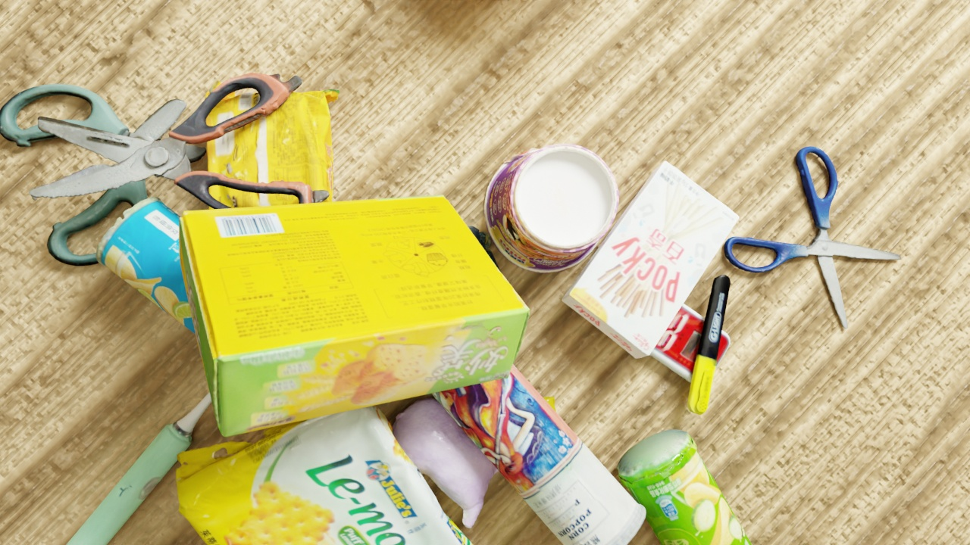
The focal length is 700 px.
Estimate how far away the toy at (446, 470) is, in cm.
59.4
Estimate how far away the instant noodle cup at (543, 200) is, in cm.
57.5
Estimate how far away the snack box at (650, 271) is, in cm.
60.1
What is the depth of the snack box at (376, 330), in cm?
49.9
